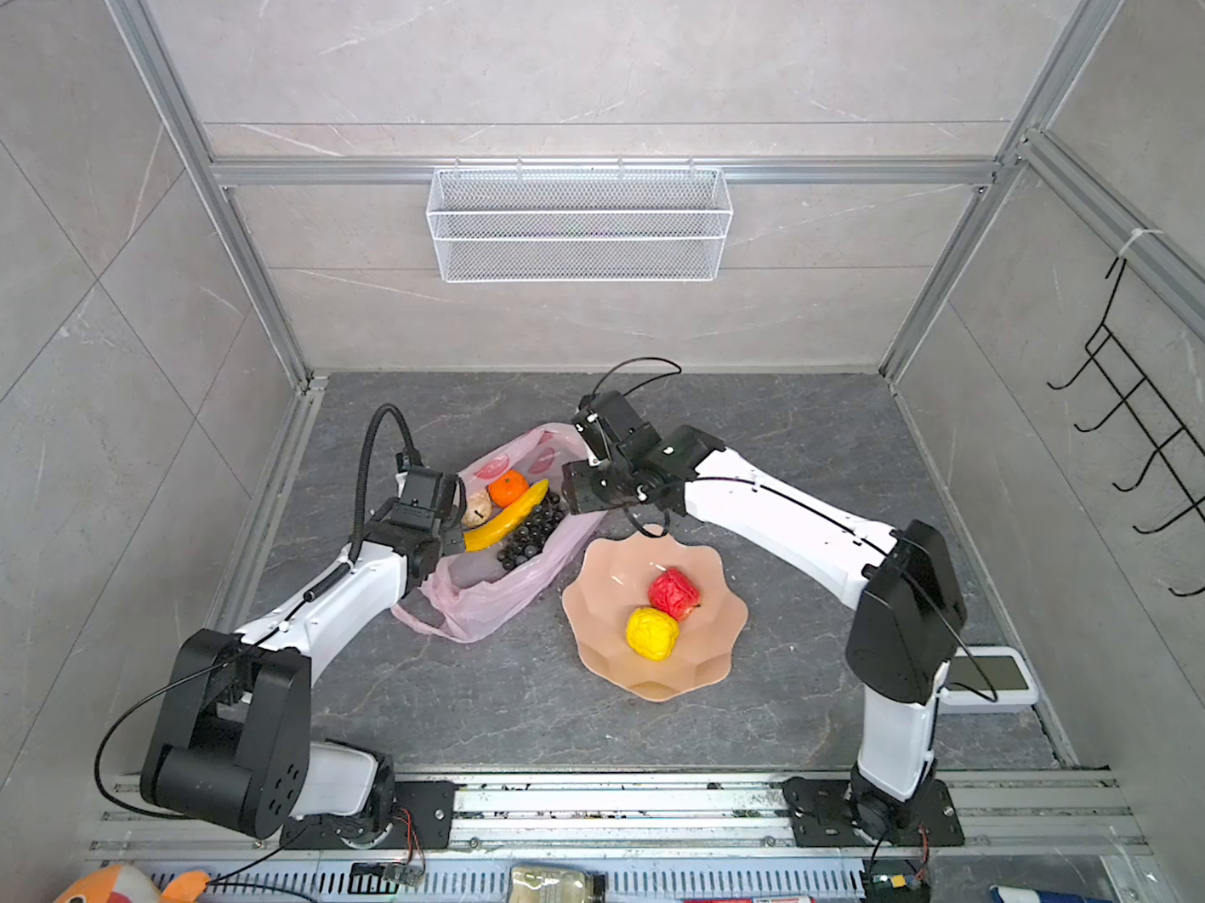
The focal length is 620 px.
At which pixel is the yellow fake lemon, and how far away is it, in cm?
(649, 629), 83.8 cm
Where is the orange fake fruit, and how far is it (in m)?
(507, 487), 1.001 m
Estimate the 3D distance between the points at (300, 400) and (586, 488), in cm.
75.7
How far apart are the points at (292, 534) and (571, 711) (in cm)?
52.8
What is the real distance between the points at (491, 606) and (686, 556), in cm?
30.0
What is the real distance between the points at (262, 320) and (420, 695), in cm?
72.3
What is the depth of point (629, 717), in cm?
82.6
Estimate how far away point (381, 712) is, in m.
0.830
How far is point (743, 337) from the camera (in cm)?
121.4
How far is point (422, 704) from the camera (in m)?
0.837
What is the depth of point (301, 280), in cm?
110.6
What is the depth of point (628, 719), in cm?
82.4
